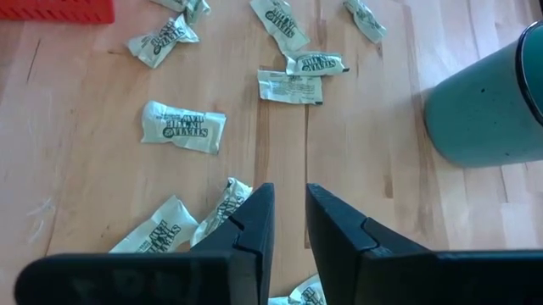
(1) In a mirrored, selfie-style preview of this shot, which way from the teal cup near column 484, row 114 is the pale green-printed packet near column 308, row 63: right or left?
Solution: Right
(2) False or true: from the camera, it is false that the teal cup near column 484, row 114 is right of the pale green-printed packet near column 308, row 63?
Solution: False
